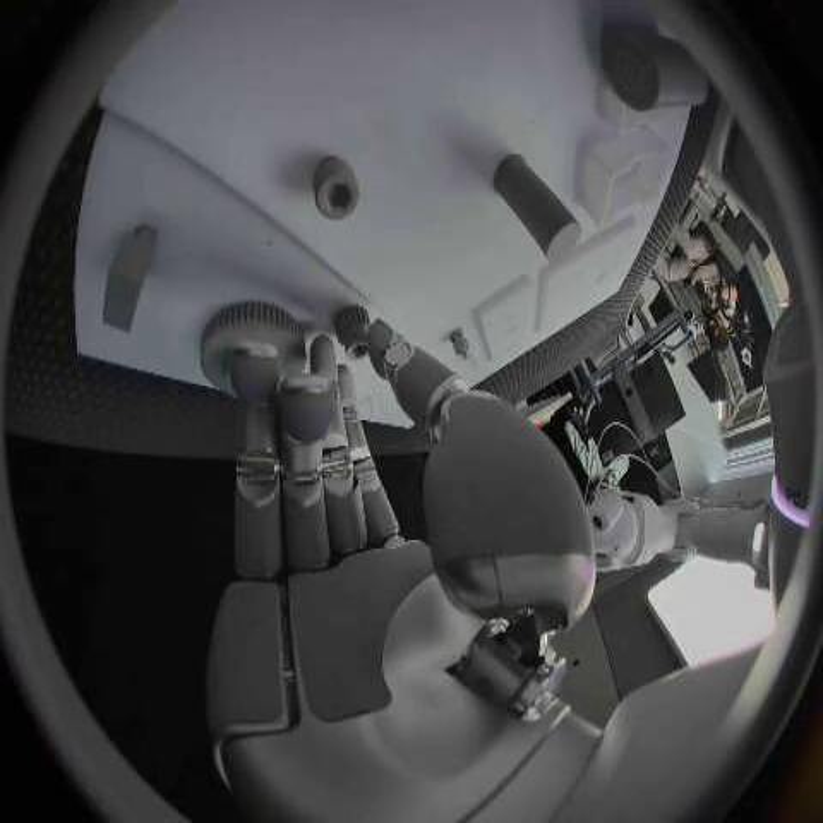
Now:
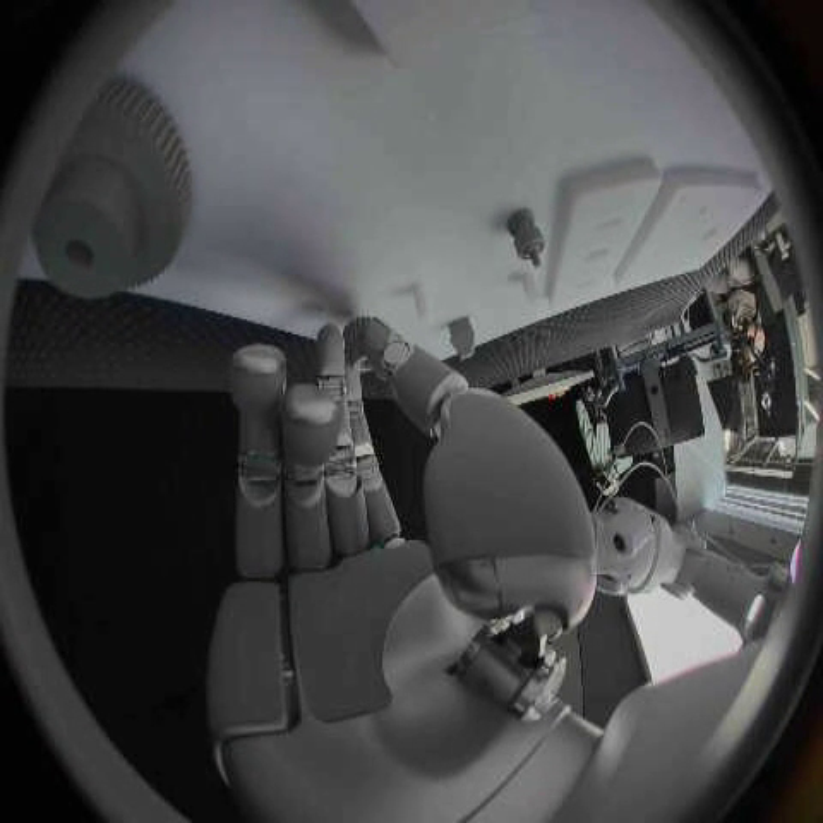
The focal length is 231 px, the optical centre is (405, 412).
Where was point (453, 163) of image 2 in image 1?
[415, 325]
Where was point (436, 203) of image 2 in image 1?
[409, 341]
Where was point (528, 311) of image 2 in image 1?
[482, 370]
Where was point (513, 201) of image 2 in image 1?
[449, 327]
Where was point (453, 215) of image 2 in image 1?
[419, 343]
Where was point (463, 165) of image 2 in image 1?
[420, 324]
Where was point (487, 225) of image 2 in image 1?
[438, 341]
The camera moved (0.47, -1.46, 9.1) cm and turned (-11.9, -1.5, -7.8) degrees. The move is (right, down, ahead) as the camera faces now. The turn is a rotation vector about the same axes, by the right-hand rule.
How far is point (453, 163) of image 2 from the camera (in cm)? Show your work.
Same point in image 1: (415, 325)
Lens distortion: too large to triangulate
Depth by eye: about 6.0 cm
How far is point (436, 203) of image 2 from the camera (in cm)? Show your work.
Same point in image 1: (409, 341)
Lens distortion: too large to triangulate
Depth by eye: about 7.6 cm
